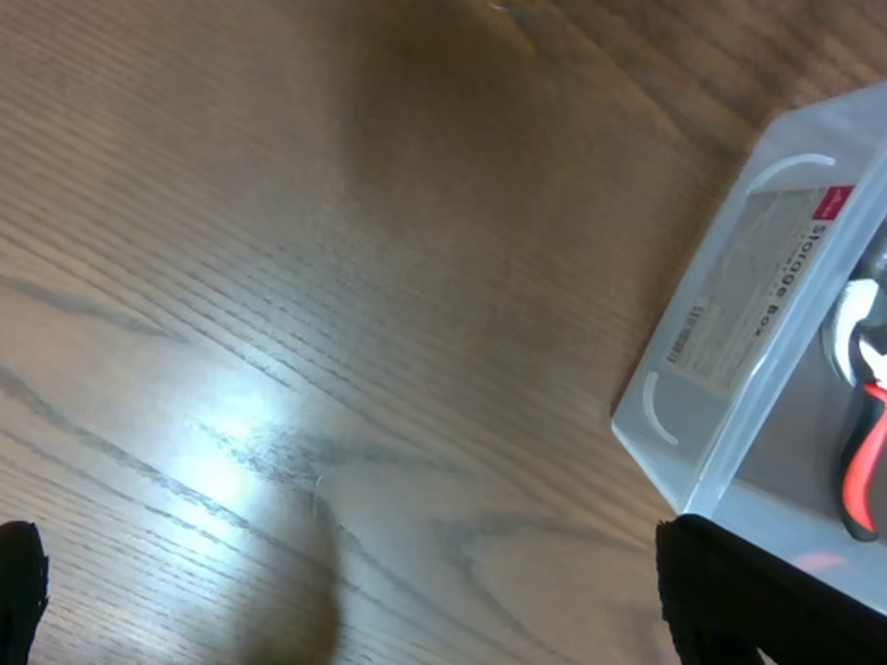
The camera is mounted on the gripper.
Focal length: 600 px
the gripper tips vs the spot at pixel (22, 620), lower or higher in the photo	Higher
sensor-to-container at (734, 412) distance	190mm
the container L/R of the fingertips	Right
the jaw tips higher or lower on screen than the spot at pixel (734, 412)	Lower
